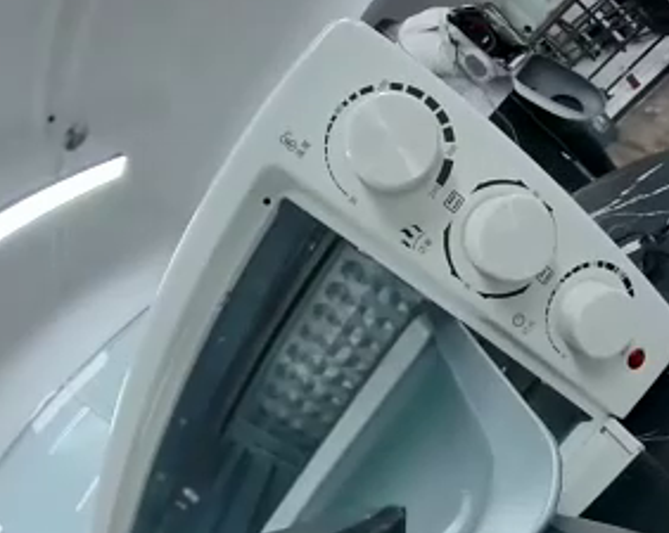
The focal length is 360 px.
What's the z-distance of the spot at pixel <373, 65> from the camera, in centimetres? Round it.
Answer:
14
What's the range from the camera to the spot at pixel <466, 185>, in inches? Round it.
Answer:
6
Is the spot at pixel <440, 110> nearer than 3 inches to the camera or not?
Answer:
no
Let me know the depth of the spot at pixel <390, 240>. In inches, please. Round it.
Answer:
6
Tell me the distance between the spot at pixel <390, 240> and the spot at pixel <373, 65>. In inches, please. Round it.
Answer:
3
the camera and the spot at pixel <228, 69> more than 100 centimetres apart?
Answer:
yes
